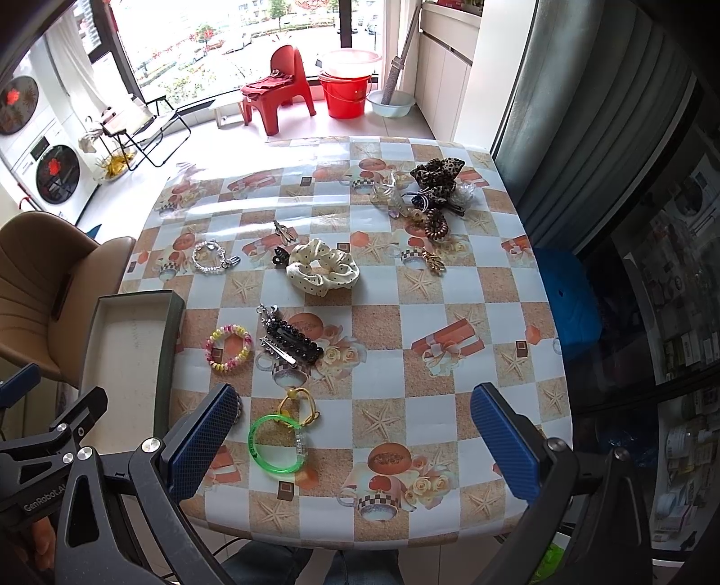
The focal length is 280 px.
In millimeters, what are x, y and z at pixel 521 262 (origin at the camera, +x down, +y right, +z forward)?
(-79, 290, 409)

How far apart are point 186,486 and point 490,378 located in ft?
1.199

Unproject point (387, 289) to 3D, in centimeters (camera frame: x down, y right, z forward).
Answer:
(-2.7, 4.9, 39.2)

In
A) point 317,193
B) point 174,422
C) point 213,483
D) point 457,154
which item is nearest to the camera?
point 213,483

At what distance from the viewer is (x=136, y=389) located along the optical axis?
0.323m

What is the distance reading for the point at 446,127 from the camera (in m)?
1.104

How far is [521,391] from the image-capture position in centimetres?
32.3

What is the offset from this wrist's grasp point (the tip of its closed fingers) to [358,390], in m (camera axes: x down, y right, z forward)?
(0.067, 0.006, 0.206)

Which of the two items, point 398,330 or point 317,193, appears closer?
point 398,330

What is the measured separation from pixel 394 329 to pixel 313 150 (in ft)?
1.356

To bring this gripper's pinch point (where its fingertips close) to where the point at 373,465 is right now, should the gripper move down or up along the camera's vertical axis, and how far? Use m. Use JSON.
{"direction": "down", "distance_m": 0.154}

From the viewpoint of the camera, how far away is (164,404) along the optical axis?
1.008 ft

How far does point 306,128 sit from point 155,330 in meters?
1.626

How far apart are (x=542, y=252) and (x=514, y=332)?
385mm

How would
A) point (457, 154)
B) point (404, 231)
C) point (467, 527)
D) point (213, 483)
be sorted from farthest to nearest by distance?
point (457, 154), point (404, 231), point (213, 483), point (467, 527)

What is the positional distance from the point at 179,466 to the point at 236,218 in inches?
18.61

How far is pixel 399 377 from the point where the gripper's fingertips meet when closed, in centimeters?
22.6

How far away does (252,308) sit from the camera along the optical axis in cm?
38.3

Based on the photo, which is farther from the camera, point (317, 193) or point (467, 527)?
point (317, 193)

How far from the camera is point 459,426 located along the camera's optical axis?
1.025ft

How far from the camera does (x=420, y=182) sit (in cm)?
46.0

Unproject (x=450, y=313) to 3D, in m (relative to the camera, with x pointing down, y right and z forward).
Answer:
(0.009, 0.138, 0.375)

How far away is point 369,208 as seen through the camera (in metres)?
0.455

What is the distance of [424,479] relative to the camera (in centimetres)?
28.4

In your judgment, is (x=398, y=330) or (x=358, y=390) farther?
(x=398, y=330)

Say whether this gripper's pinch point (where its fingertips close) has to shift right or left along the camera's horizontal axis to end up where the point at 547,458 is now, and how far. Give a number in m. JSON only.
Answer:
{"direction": "right", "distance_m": 0.057}

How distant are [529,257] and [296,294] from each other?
15.72 inches
